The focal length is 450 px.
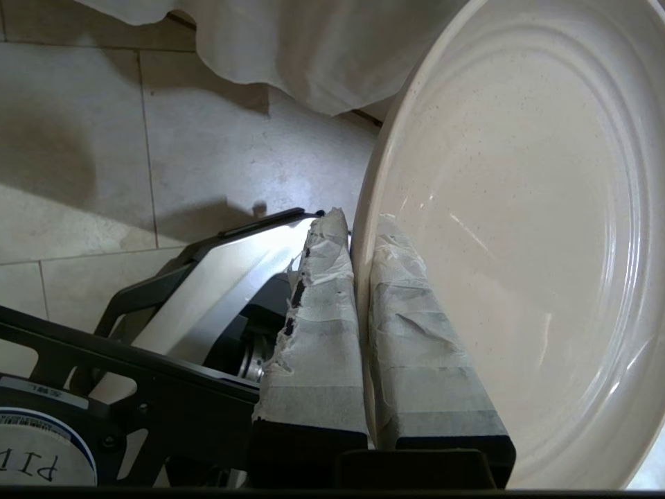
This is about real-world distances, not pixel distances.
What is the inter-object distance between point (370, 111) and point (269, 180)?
0.23 meters

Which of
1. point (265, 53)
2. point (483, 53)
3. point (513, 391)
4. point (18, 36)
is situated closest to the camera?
point (483, 53)

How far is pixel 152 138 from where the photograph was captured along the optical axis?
753 millimetres

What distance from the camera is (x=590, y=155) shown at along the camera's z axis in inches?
7.74

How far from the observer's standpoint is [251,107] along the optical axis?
0.81m

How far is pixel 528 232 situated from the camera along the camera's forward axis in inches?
7.60

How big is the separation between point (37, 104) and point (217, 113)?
0.905ft

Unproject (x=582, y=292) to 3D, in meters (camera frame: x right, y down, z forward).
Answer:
(0.113, 0.019, 0.207)

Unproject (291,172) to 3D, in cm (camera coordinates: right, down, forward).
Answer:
(-7.7, -14.5, 86.0)

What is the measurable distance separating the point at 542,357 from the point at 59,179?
74.7cm

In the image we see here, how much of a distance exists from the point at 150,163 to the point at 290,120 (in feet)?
0.86

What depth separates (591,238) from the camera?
0.673 feet

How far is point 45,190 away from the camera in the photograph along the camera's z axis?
0.70 m

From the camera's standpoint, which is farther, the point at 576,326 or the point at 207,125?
the point at 207,125

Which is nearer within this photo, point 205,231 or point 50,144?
point 50,144

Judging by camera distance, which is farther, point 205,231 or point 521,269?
point 205,231

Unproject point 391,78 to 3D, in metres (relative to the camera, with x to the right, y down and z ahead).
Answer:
(0.072, -0.211, 0.563)

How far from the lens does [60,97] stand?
69.0 cm

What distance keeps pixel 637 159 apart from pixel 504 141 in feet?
0.22

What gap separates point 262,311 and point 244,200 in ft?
0.93

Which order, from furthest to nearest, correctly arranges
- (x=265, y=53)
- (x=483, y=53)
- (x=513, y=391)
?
(x=265, y=53) > (x=513, y=391) > (x=483, y=53)

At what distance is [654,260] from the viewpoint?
209mm

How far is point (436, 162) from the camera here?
0.551 feet
